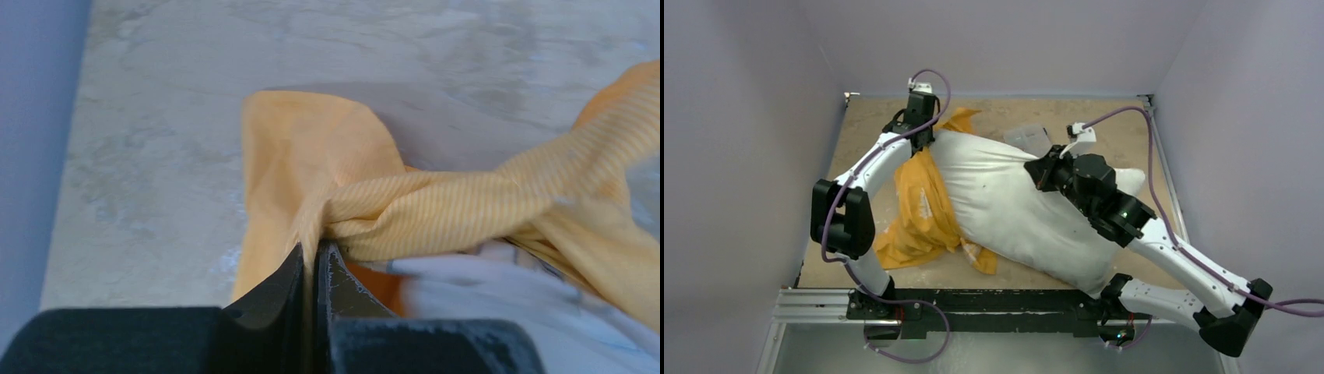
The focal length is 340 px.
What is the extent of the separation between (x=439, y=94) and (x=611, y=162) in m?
0.14

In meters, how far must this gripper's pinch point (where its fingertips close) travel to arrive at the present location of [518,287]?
0.12

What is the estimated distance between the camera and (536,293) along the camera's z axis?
0.597ft

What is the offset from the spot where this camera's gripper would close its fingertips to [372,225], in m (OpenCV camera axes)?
(0.024, -0.008, 0.002)

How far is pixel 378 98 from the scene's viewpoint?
29.2 centimetres

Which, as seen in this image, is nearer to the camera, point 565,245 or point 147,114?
point 565,245

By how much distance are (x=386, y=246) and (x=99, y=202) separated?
1.060 feet

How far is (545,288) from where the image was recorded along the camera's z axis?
0.592 feet

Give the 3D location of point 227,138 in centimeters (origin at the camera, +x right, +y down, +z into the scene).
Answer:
(-10.3, -4.9, 31.7)

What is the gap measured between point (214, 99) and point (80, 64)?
0.17 meters

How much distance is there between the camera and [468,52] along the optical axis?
0.28 metres

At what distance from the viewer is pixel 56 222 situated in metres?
0.35

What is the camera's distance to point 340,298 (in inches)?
3.28

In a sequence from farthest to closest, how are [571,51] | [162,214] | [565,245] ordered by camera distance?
1. [162,214]
2. [571,51]
3. [565,245]

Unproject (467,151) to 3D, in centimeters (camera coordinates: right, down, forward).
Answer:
(11.0, -3.2, 27.6)

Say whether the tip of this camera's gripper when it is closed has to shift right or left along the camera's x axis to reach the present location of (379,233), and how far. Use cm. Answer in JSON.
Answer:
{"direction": "right", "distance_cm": 2.8}

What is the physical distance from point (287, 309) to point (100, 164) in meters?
0.36

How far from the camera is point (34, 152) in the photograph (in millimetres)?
342

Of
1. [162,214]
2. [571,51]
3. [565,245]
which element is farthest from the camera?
[162,214]

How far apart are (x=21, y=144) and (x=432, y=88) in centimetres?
40.1

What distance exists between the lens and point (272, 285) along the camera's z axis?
9.3cm

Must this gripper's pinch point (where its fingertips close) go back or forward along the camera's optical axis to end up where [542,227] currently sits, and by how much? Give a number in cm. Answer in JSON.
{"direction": "forward", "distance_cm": 2.4}

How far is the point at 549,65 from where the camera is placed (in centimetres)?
26.8

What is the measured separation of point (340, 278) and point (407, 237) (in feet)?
0.21

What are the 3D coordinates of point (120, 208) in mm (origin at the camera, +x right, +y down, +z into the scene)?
(-218, 19, 335)

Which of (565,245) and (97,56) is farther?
(97,56)

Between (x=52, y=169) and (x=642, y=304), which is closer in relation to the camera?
(x=642, y=304)
